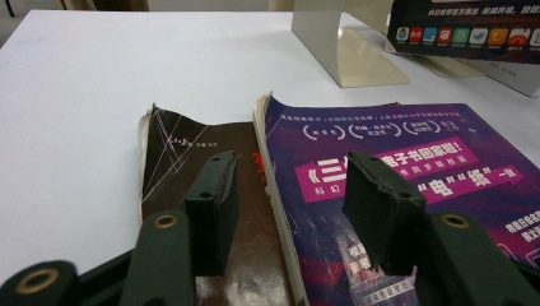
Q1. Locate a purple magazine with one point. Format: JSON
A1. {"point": [432, 166]}

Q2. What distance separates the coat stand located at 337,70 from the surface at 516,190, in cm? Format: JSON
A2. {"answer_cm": null}

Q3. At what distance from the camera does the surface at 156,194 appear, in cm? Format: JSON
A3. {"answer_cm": 14.2}

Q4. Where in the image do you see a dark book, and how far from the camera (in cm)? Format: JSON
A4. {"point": [185, 158], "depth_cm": 16.5}

